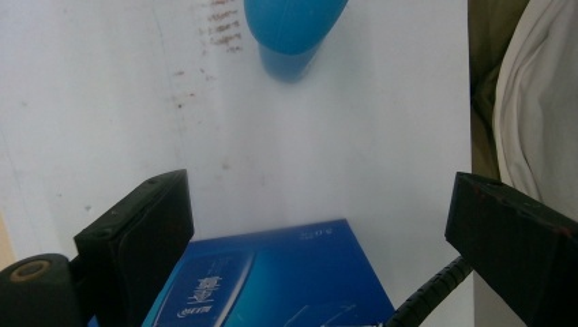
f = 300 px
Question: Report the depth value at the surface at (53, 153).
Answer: 0.314 meters

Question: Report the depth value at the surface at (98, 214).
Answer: 0.326 meters

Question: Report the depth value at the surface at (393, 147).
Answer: 0.331 meters

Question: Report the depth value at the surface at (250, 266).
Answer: 0.260 meters

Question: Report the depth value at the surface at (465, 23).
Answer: 0.315 meters

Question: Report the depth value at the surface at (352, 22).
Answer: 0.323 meters

